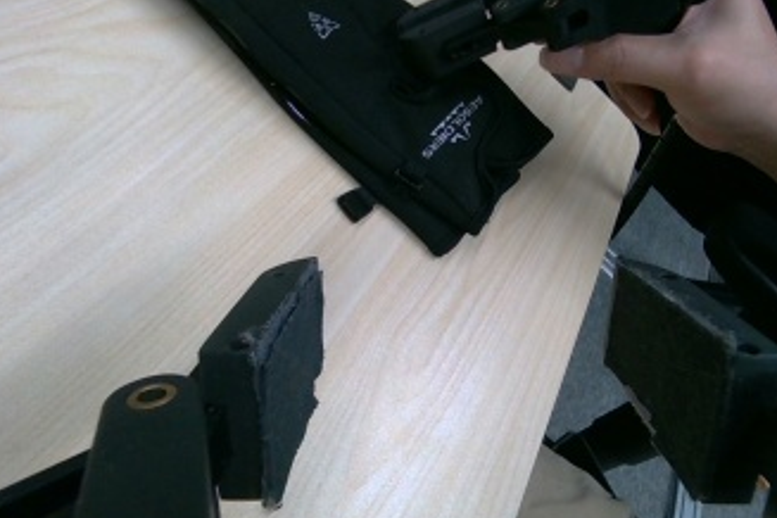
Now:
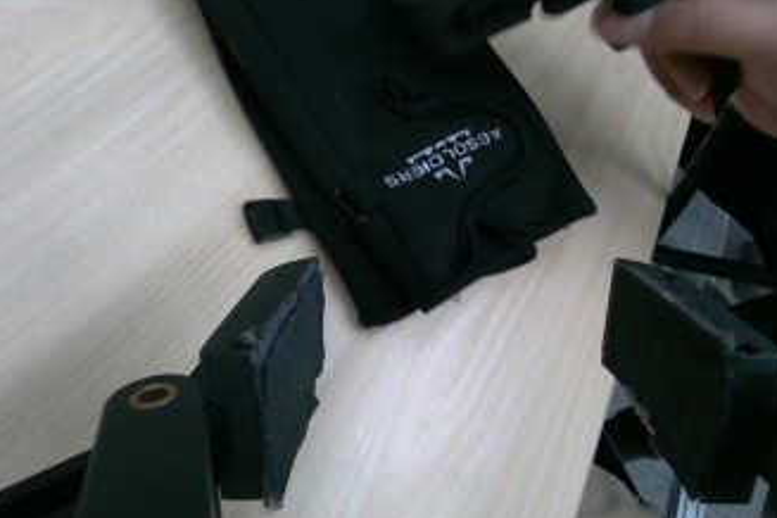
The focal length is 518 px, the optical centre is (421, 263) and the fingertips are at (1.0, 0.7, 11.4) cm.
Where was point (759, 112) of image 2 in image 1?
[692, 128]
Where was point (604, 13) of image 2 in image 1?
[546, 51]
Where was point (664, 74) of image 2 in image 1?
[619, 98]
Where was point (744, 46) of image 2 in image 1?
[652, 76]
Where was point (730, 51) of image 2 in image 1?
[643, 79]
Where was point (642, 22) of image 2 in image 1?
[576, 58]
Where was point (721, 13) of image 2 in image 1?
[631, 53]
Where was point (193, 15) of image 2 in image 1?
[228, 61]
